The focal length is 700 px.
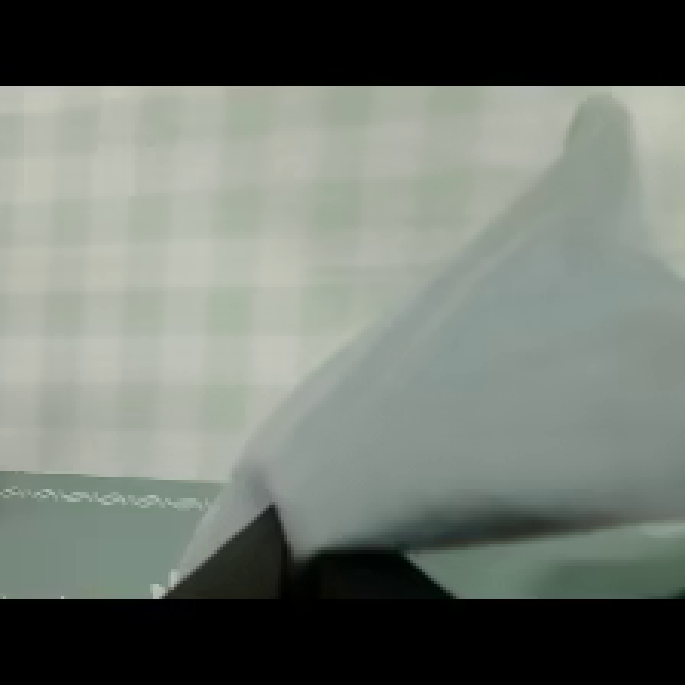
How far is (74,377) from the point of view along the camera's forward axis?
61.6 cm

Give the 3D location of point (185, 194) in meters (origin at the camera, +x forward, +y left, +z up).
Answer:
(0.584, 0.094, 0.156)

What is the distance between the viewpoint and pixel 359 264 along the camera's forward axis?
0.533 metres

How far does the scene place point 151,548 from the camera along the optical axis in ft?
1.922

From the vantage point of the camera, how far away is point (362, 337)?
1.737 ft

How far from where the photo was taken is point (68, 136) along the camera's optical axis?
0.623 meters

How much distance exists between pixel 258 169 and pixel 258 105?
0.170 feet

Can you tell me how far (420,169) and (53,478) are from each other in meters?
0.406

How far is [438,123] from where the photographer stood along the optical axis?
0.516 metres

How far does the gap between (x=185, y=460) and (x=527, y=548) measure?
274mm

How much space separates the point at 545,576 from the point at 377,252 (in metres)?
0.263

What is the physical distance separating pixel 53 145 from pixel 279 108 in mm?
216

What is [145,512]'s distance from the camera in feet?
1.934

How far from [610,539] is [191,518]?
31.5cm

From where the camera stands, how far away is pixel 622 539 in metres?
0.473

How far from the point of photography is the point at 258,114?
0.564 m

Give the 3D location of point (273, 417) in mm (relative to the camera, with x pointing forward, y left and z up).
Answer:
(554, 19, -29)

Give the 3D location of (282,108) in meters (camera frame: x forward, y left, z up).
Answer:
(0.557, 0.012, 0.216)
